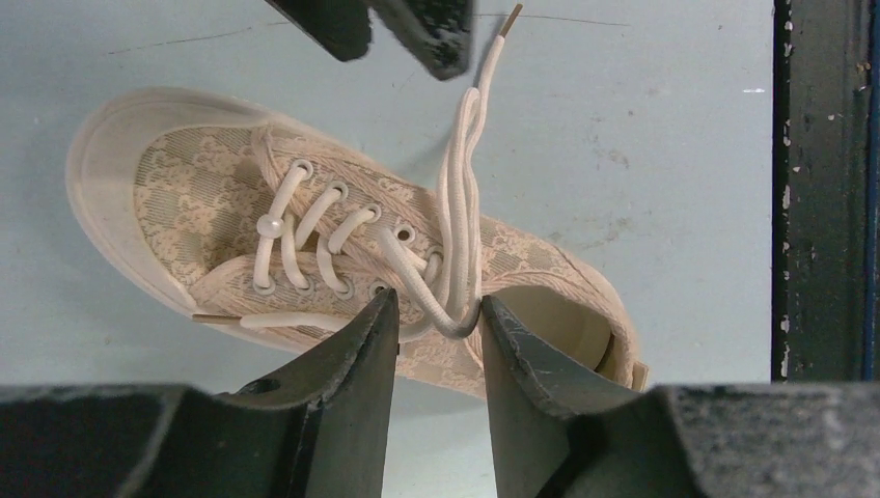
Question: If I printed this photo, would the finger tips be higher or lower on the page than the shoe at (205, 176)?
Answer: In the photo, the finger tips appear lower than the shoe at (205, 176).

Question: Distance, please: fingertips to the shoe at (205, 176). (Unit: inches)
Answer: Around 4.2 in to the shoe at (205, 176).

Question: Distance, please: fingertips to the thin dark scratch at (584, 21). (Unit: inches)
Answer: Around 7.4 in to the thin dark scratch at (584, 21).

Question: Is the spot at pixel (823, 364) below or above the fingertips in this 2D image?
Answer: In the 2D image, the spot at pixel (823, 364) is below the fingertips.

